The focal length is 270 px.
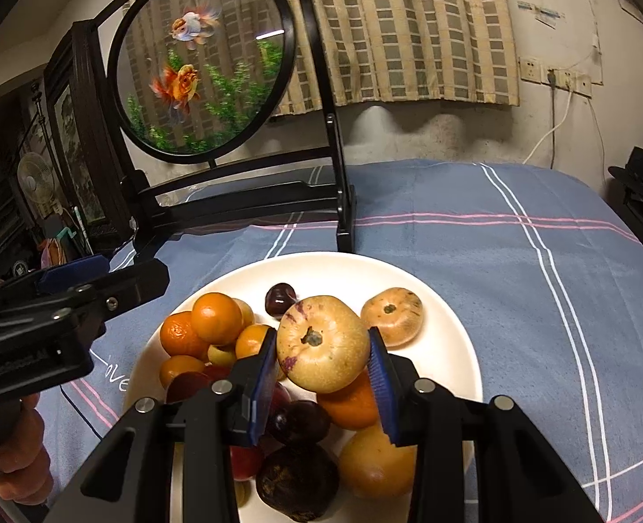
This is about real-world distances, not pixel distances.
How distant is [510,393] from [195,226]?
445 millimetres

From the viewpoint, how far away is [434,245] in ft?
0.87

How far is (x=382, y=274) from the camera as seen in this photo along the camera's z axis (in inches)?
8.56

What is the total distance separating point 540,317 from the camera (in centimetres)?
16.4

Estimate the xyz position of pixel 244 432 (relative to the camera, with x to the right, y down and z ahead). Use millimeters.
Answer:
(-21, 47, 62)

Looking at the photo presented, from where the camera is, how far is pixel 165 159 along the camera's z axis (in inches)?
13.06

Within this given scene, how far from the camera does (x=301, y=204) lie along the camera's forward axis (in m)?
0.35

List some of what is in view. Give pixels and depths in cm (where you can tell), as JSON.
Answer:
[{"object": "blue cloth", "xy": [527, 287], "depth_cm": 19.0}, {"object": "white plate", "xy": [451, 330], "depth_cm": 16.0}, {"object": "pale purple-streaked pepino melon", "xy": [323, 344], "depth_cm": 10.2}, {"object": "black stand", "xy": [240, 190]}]

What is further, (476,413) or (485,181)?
(485,181)

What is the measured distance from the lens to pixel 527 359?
0.475ft

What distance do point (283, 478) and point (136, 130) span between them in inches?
17.93

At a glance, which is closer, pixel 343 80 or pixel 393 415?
pixel 393 415

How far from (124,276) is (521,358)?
0.24 m

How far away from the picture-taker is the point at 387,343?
177mm

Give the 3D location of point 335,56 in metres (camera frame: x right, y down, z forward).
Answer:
(0.041, -0.620, 0.648)

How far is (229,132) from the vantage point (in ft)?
1.00

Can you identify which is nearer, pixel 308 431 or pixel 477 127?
pixel 308 431

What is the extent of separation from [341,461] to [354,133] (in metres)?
0.95
